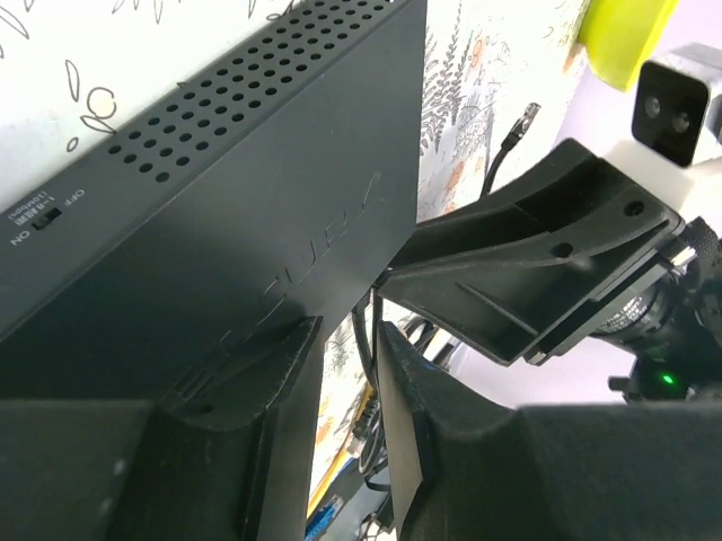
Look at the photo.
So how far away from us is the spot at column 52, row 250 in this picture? 7.3 centimetres
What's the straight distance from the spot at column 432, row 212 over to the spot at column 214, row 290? 20.6 centimetres
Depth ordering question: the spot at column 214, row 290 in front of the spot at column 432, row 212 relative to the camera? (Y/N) Y
